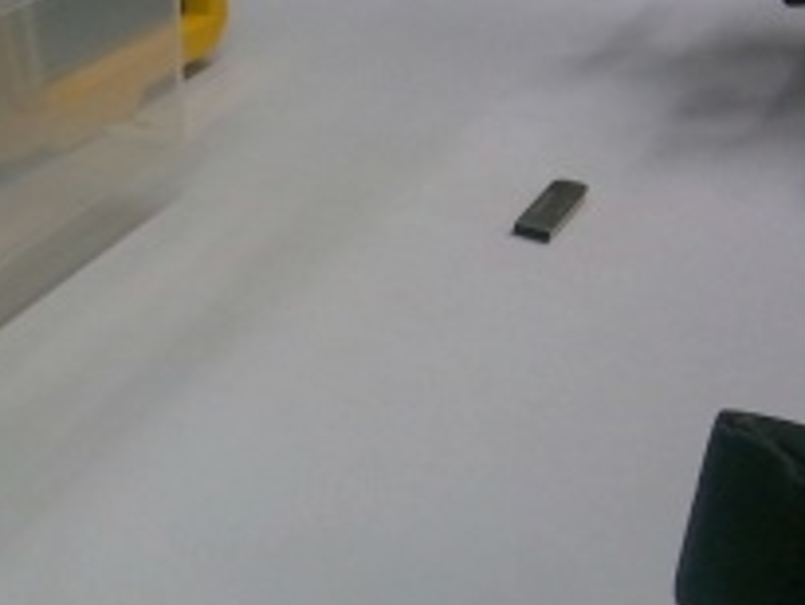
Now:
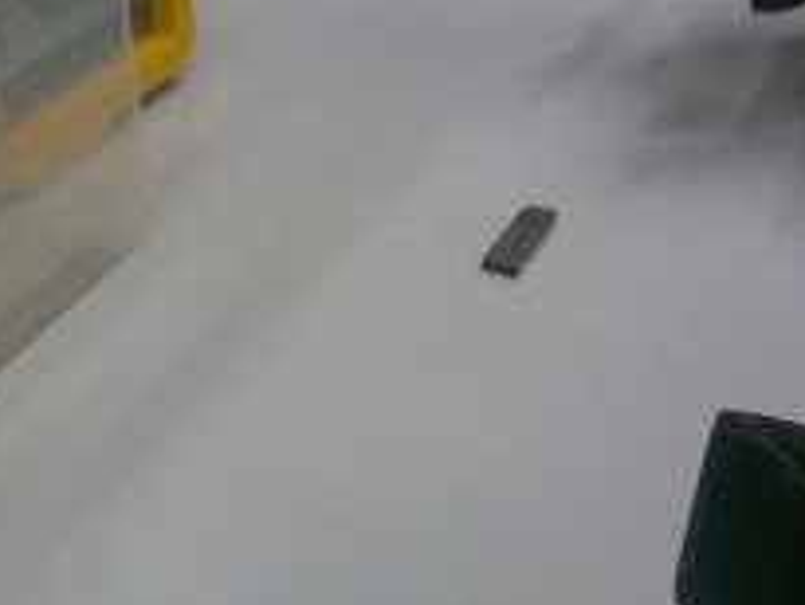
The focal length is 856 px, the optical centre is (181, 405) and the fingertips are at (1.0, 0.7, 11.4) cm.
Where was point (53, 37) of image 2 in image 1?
out of view
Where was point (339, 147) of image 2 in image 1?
[370, 123]
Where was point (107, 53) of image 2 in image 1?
[148, 15]
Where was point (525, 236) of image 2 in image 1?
[556, 205]
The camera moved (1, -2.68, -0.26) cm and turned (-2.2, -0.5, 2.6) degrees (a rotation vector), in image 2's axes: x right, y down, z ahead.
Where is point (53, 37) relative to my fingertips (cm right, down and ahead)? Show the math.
Same point in image 1: out of view, so can't triangulate
Depth by eye ≈ 20.9 cm
Right of the camera = (x − centre x) × depth ÷ focal length = (53 − 181) × 20.9 ÷ 856 = -3.1 cm
Down from the camera = (y − centre y) × depth ÷ focal length = (37 − 405) × 20.9 ÷ 856 = -9.0 cm
Offset = (right, down, depth) − fingertips = (-3.1, -9.0, 20.9) − (1.0, 0.7, 11.4) = (-4.1, -9.7, 9.5) cm
Between the fingers? no
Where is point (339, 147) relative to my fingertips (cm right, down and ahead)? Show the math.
Same point in image 1: (370, 123)
Lens distortion: small
Without the rotation = (370, 123) rotated by (2.2, 0.5, -2.6) degrees = (367, 77)
Shift in y = 77 − 147 = -70 px
Pixels from centre = 77 − 405 = -328 px
Depth = (focal length × move down − pixels from centre × move ahead) ÷ shift = (856 × (-2.68) − (-328) × (-0.26)) ÷ (-70) = (-2294.08 − 85.28) ÷ (-70) = -2379.36 ÷ (-70) = 34.0 cm
Right of the camera = (x − centre x) × depth ÷ focal length = (339 − 181) × 34.0 ÷ 856 = 6.3 cm
Down from the camera = (y − centre y) × depth ÷ focal length = (147 − 405) × 34.0 ÷ 856 = -10.2 cm
Offset = (right, down, depth) − fingertips = (6.3, -10.2, 34.0) − (1.0, 0.7, 11.4) = (5.3, -10.9, 22.6) cm
Between the fingers? no
